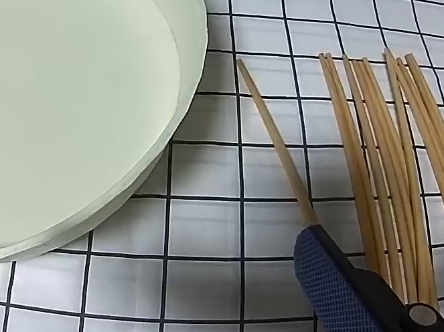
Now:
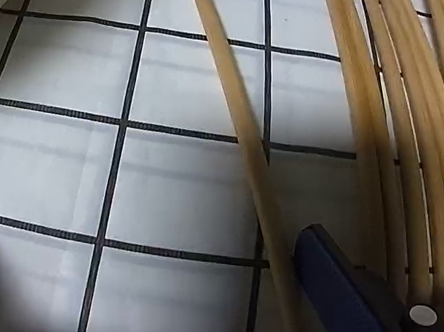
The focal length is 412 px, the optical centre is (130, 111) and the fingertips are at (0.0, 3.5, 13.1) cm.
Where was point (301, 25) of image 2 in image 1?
[321, 129]
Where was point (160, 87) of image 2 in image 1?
[256, 179]
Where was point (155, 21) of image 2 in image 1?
[245, 139]
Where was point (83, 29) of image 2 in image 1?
[209, 149]
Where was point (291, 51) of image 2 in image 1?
[318, 146]
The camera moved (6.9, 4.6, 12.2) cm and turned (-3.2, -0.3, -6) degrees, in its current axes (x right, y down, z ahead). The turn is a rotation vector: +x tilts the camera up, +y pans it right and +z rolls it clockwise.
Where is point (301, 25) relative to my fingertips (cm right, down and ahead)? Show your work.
Same point in image 1: (321, 129)
Lens distortion: too large to triangulate
Depth: about 15.1 cm
Right of the camera: about 6.7 cm
Down from the camera: about -3.4 cm
Offset = (right, down, depth) - fingertips = (6.7, -3.4, 15.1) - (0.0, 3.5, 13.1) = (6.7, -6.9, 2.0) cm
Between the fingers? no
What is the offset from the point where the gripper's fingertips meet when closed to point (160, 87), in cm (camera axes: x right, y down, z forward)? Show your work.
Same point in image 1: (256, 179)
Lens distortion: too large to triangulate
Depth: about 13.9 cm
Right of the camera = (x - centre x) * depth / focal length = (160 - 130) * 13.9 / 412 = 1.0 cm
Down from the camera = (y - centre y) * depth / focal length = (87 - 111) * 13.9 / 412 = -0.8 cm
Offset = (right, down, depth) - fingertips = (1.0, -0.8, 13.9) - (0.0, 3.5, 13.1) = (1.0, -4.3, 0.8) cm
Between the fingers? no
